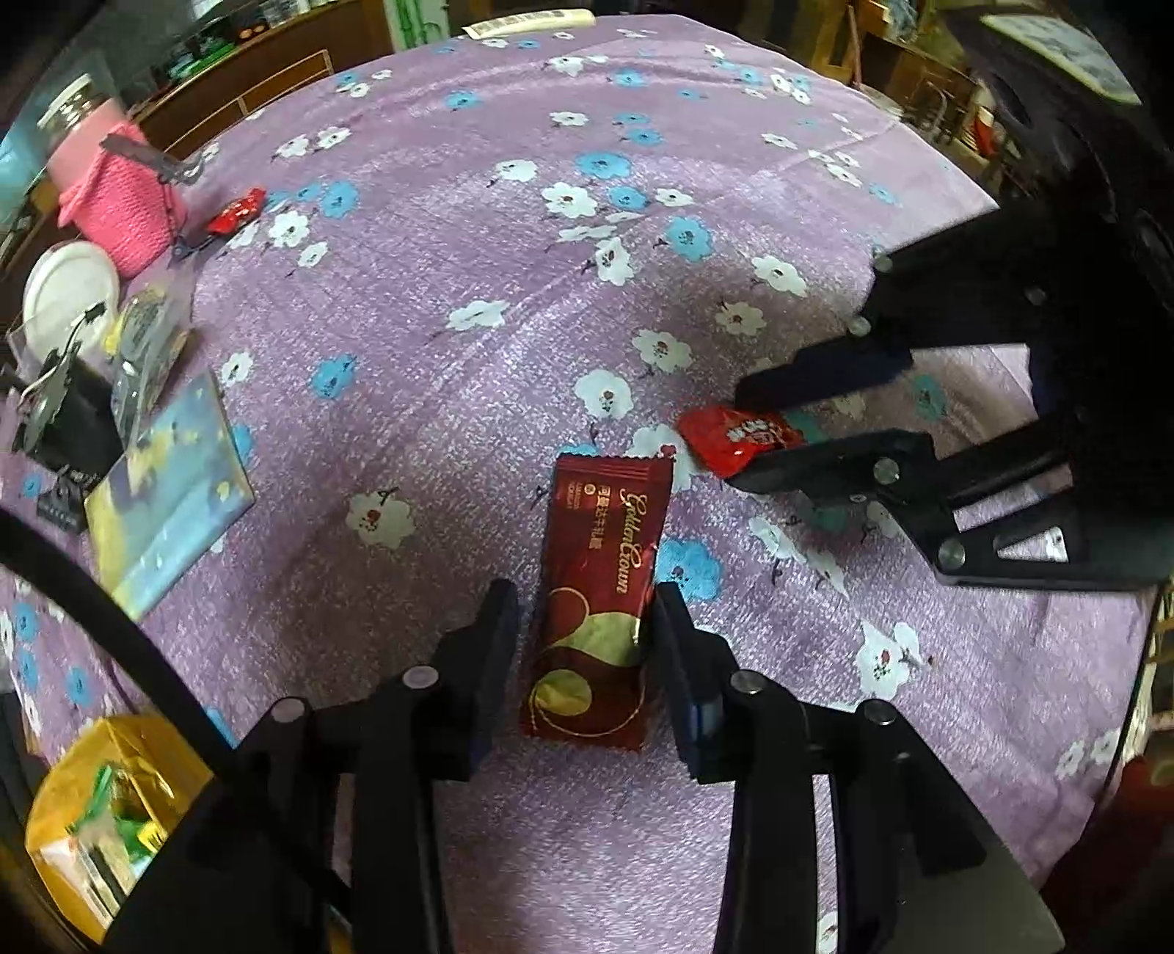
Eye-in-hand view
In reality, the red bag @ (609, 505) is 2.8 centimetres wide.
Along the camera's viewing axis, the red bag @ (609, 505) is 12.8 centimetres out.
